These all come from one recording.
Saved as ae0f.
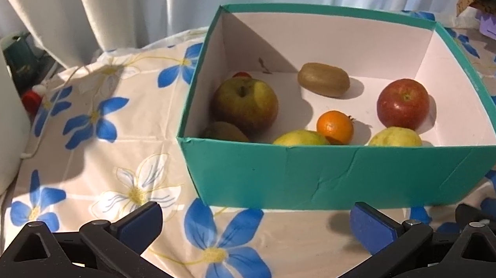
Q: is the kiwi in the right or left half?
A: right
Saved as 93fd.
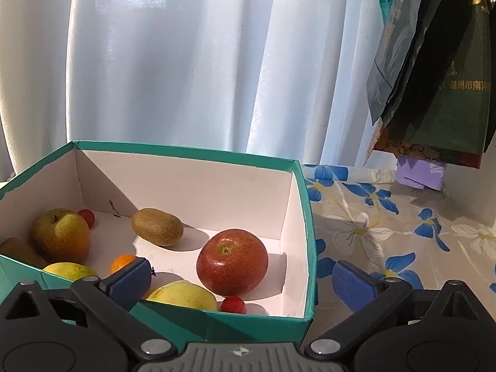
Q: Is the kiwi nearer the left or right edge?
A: left
